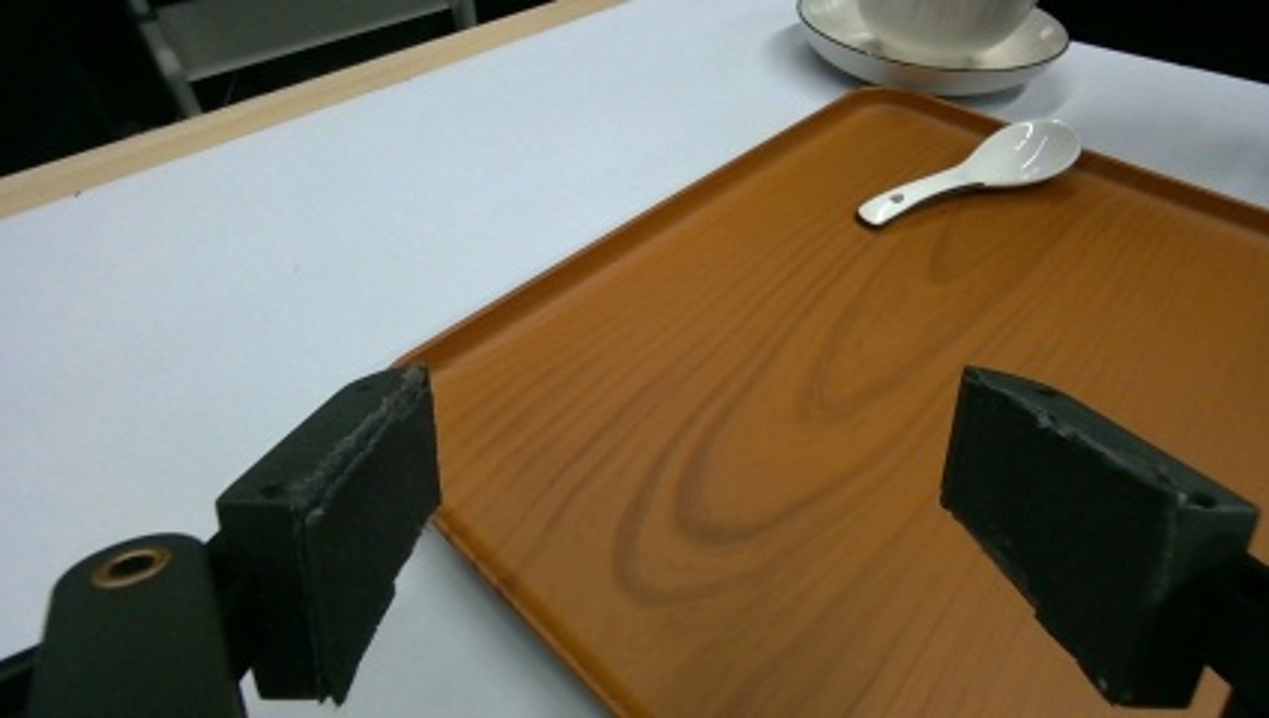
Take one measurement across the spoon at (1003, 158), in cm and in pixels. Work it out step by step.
Physical size ≈ 10.9 cm
Edges: (881, 192), (1078, 138)
Apparent size = sqrt((1078 - 881)^2 + (192 - 138)^2) = 204 px
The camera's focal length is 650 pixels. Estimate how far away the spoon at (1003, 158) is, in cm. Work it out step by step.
Depth = focal length * physical size / apparent size = 650 * 10.9 / 204 = 34.7 cm
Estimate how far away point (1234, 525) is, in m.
0.063
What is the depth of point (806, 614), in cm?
18.8
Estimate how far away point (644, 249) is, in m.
0.303
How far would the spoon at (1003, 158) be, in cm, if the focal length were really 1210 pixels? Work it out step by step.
Depth = focal length * physical size / apparent size = 1210 * 10.9 / 204 = 64.7 cm
